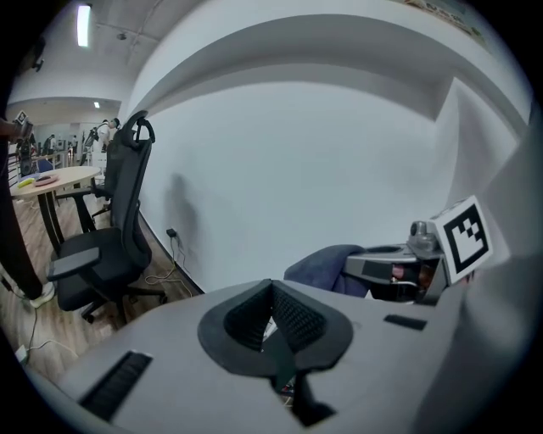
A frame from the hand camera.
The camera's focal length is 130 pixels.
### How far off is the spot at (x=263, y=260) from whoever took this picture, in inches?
I'd say 20.1 in.

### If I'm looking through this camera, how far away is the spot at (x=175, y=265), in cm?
Somewhere near 96.6 cm.

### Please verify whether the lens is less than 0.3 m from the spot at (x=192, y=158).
no

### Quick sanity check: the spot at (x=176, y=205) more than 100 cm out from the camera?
no

